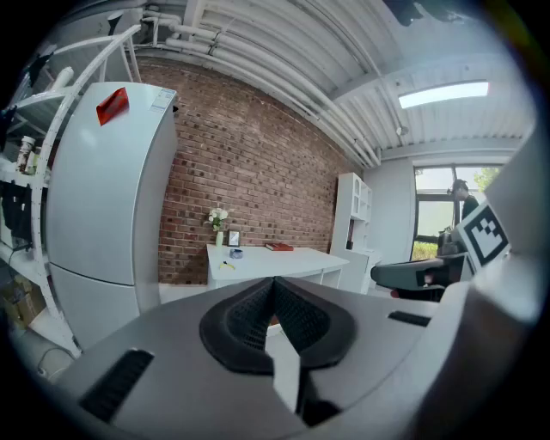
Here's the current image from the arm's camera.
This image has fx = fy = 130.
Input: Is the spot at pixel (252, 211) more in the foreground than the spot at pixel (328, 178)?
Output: yes
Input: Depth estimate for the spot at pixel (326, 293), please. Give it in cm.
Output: 7.7 centimeters
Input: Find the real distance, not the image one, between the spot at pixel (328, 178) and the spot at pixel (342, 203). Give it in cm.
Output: 46.2 centimeters
